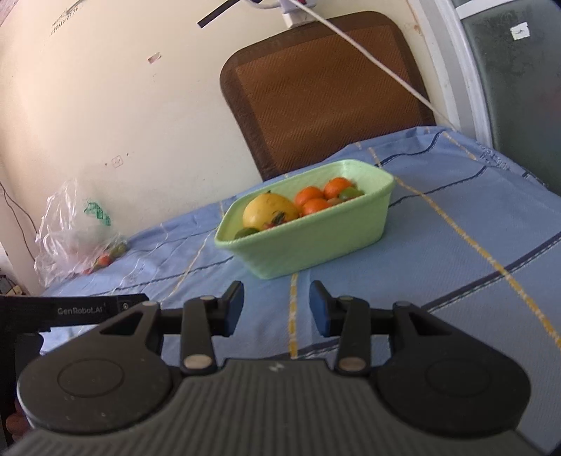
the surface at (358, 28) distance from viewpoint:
0.380 meters
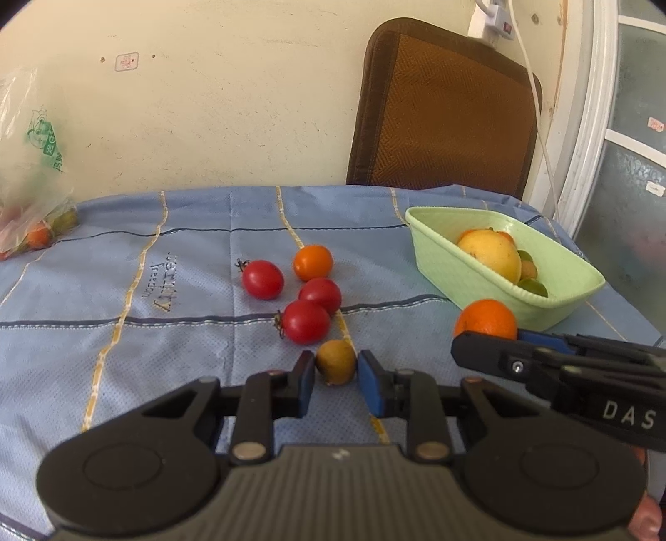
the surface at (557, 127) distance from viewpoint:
0.469 meters
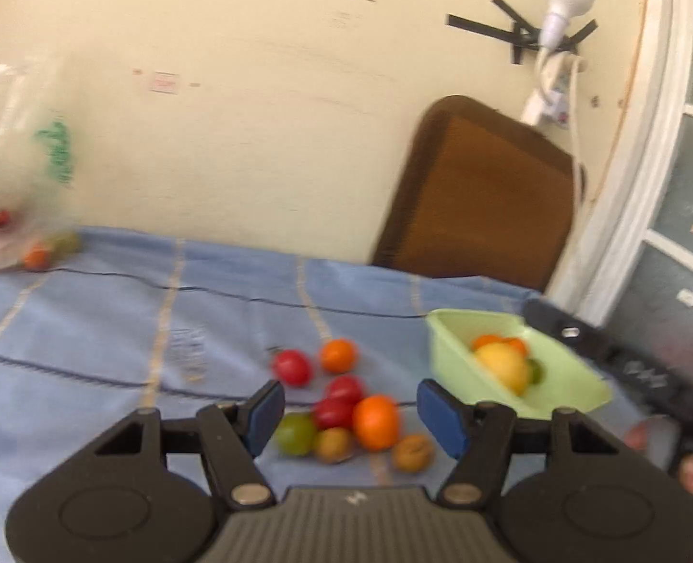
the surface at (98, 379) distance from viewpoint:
0.204 meters
